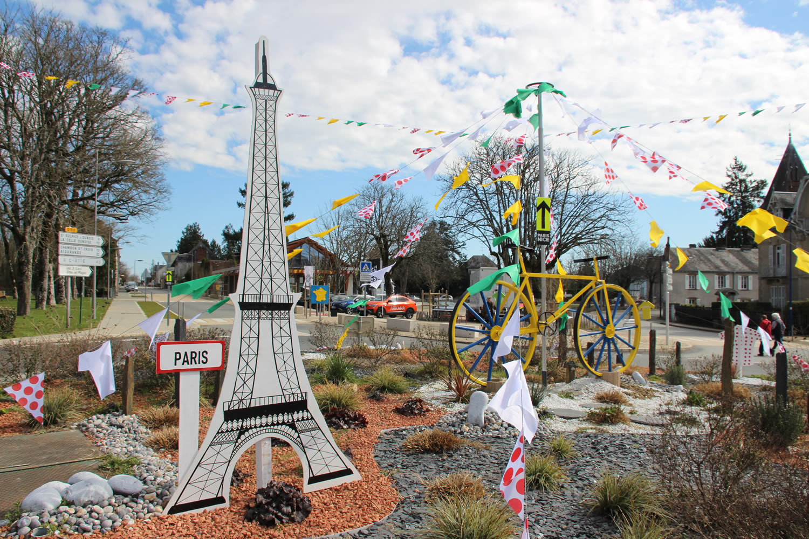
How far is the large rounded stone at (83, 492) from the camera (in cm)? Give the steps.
Opposite edges: (63, 497), (110, 487)
True size ≈ 33.7 cm
Size in the image = √((110 − 63)² + (497 − 487)²) = 48 px
Focal length ≈ 500 px
Distance = focal length × true size ÷ size in the image = 500 × 33.7 ÷ 48 = 351.0 cm
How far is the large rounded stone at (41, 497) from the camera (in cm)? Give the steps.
Opposite edges: (22, 501), (61, 500)
True size ≈ 26.5 cm
Size in the image = √((61 − 22)² + (501 − 500)²) = 39 px
Distance = focal length × true size ÷ size in the image = 500 × 26.5 ÷ 39 = 339.7 cm
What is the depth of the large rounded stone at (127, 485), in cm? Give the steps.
Opposite edges: (107, 480), (142, 488)
True size ≈ 26.2 cm
Size in the image = √((142 − 107)² + (488 − 480)²) = 36 px
Distance = focal length × true size ÷ size in the image = 500 × 26.2 ÷ 36 = 363.9 cm
